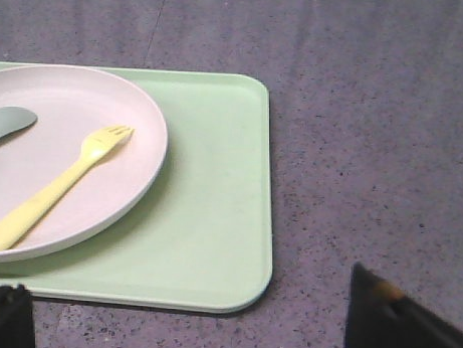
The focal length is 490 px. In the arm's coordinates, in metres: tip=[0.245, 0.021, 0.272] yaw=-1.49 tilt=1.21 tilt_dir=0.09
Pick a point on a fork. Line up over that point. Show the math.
Fork: pixel (6, 232)
Going straight down, the gripper lands: below the image
Error right in the image ≈ -0.126 m
Error up in the image ≈ 0.166 m
Image right, in the arm's axes = (cos(yaw), sin(yaw)) = (cos(-1.49), sin(-1.49)) = (0.081, -0.997)
Image up, in the arm's axes = (-sin(yaw), cos(yaw)) = (0.997, 0.081)
Move = error right × image right + error up × image up = -0.126 × (0.081, -0.997) + 0.166 × (0.997, 0.081) = (0.155, 0.139) m
New position = tip + move = (0.245, 0.021) + (0.155, 0.139) = (0.400, 0.160) m
Distance to move = √(0.155² + 0.139²) = 0.208 m
Lined up to begin with (within 0.02 m)? 0.208 ≥ 0.02, so no
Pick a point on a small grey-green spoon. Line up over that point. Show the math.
Small grey-green spoon: pixel (6, 120)
Going straight down, the gripper lands: below the image
Error right in the image ≈ -0.153 m
Error up in the image ≈ 0.283 m
Image right, in the arm's axes = (cos(yaw), sin(yaw)) = (cos(-1.49), sin(-1.49)) = (0.081, -0.997)
Image up, in the arm's axes = (-sin(yaw), cos(yaw)) = (0.997, 0.081)
Move = error right × image right + error up × image up = -0.153 × (0.081, -0.997) + 0.283 × (0.997, 0.081) = (0.270, 0.175) m
New position = tip + move = (0.245, 0.021) + (0.270, 0.175) = (0.515, 0.196) m
Distance to move = √(0.270² + 0.175²) = 0.322 m
Lined up to begin with (within 0.02 m)? 0.322 ≥ 0.02, so no
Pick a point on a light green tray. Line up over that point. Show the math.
Light green tray: pixel (192, 247)
Going straight down, the gripper lands: below the image
Error right in the image ≈ -0.001 m
Error up in the image ≈ 0.155 m
Image right, in the arm's axes = (cos(yaw), sin(yaw)) = (cos(-1.49), sin(-1.49)) = (0.081, -0.997)
Image up, in the arm's axes = (-sin(yaw), cos(yaw)) = (0.997, 0.081)
Move = error right × image right + error up × image up = -0.001 × (0.081, -0.997) + 0.155 × (0.997, 0.081) = (0.154, 0.014) m
New position = tip + move = (0.245, 0.021) + (0.154, 0.014) = (0.399, 0.035) m
Distance to move = √(0.154² + 0.014²) = 0.155 m
Lined up to begin with (within 0.02 m)? 0.155 ≥ 0.02, so no
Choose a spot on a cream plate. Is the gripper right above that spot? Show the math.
Cream plate: pixel (75, 102)
Going straight down, the gripper lands: below the image
Error right in the image ≈ -0.101 m
Error up in the image ≈ 0.322 m
Image right, in the arm's axes = (cos(yaw), sin(yaw)) = (cos(-1.49), sin(-1.49)) = (0.081, -0.997)
Image up, in the arm's axes = (-sin(yaw), cos(yaw)) = (0.997, 0.081)
Move = error right × image right + error up × image up = -0.101 × (0.081, -0.997) + 0.322 × (0.997, 0.081) = (0.313, 0.127) m
New position = tip + move = (0.245, 0.021) + (0.313, 0.127) = (0.558, 0.148) m
Distance to move = √(0.313² + 0.127²) = 0.338 m
Lined up (within 0.02 m)? 0.338 ≥ 0.02, so no
